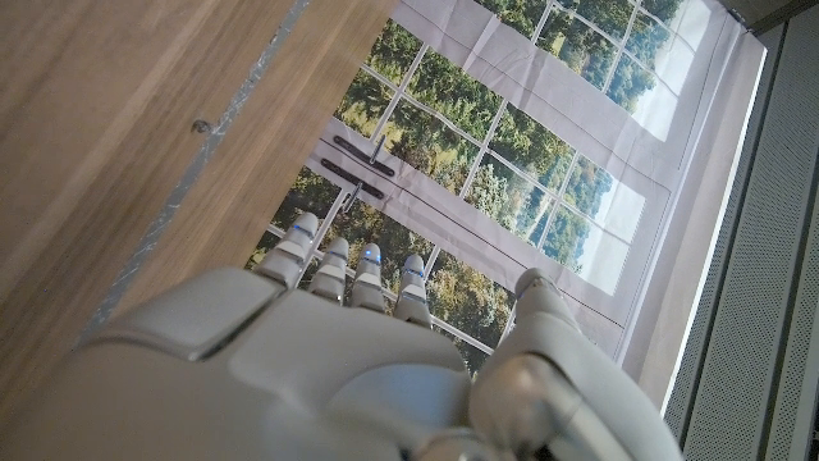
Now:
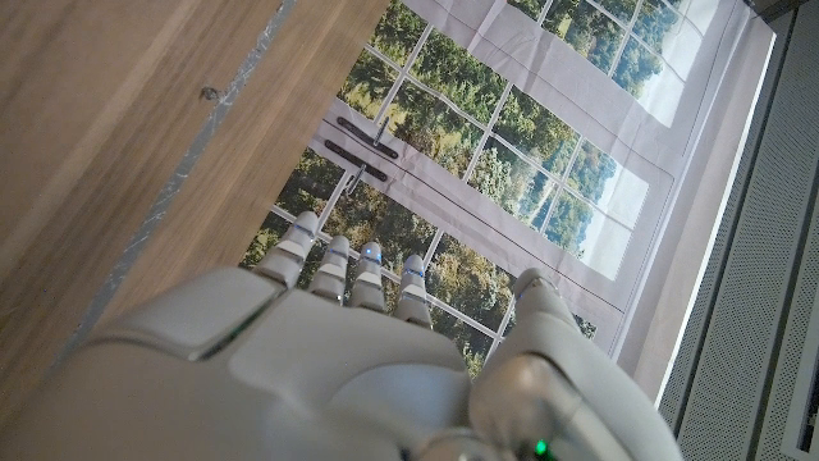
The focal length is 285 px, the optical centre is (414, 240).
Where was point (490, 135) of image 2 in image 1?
[487, 151]
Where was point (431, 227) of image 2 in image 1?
[428, 244]
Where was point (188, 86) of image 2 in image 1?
[179, 121]
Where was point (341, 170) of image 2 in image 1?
[337, 189]
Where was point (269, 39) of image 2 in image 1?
[262, 68]
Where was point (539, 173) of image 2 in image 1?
[535, 188]
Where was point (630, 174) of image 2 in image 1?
[626, 189]
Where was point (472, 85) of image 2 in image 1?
[468, 102]
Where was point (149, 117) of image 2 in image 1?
[138, 154]
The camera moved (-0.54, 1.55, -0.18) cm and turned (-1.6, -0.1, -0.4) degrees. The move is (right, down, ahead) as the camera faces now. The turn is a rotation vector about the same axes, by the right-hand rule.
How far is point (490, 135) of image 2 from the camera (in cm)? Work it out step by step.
Same point in image 1: (487, 151)
Lens distortion: small
Corrected for the turn = (487, 151) rotated by (1.6, 0.1, 0.4) degrees = (489, 143)
Disparity in y = 143 - 135 = 8 px, too small to triangulate
Estimated depth ≈ 58.0 cm
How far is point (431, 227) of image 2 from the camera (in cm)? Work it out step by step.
Same point in image 1: (428, 244)
Lens distortion: small
Corrected for the turn = (428, 244) rotated by (1.6, 0.1, 0.4) degrees = (428, 236)
Disparity in y = 236 - 227 = 9 px, too small to triangulate
Estimated depth ≈ 54.0 cm
